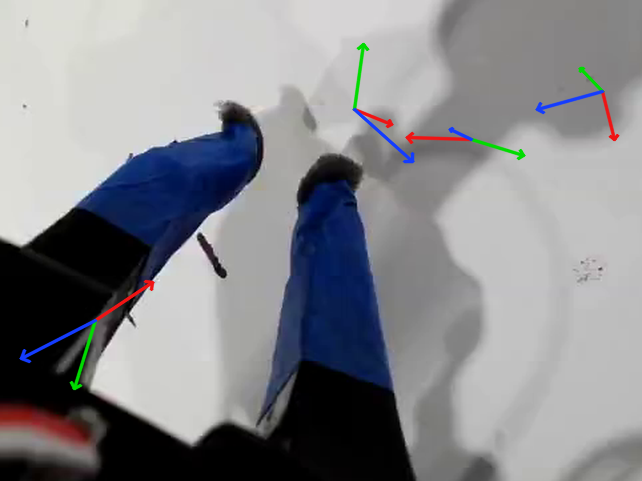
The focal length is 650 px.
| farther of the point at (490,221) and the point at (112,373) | The point at (112,373). |
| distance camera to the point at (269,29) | 8 inches. |
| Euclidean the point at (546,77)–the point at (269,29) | 3 inches. |
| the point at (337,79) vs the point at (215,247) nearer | The point at (337,79). |
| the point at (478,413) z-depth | 8 inches. |
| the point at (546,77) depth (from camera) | 7 inches. |
